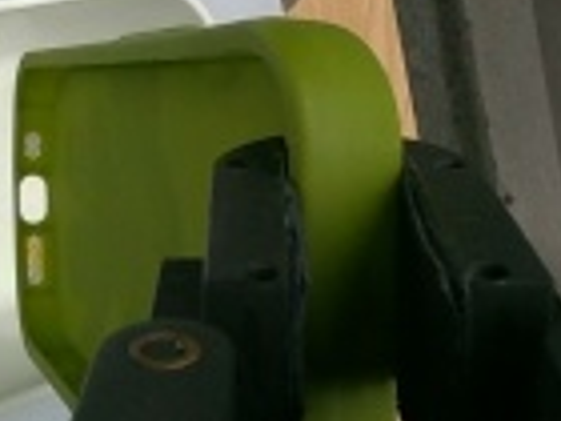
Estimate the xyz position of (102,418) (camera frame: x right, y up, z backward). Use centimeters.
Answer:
(-1.3, -1.5, -6.3)

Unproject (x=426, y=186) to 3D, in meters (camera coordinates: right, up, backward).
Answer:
(0.016, 0.003, -0.093)

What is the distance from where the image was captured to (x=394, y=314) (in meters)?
0.096

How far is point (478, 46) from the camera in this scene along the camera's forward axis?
1509 millimetres

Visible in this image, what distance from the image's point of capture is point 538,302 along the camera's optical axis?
0.250ft

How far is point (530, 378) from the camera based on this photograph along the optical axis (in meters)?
0.076

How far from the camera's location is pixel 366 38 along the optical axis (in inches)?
17.97

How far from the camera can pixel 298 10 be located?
42.5 cm

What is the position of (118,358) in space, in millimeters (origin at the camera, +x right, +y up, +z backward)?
(-13, -12, -70)

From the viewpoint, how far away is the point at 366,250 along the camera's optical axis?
0.311ft

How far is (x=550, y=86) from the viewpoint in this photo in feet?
5.402

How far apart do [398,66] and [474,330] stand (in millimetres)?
409

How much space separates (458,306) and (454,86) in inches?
56.38

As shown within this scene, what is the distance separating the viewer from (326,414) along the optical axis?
0.094 m
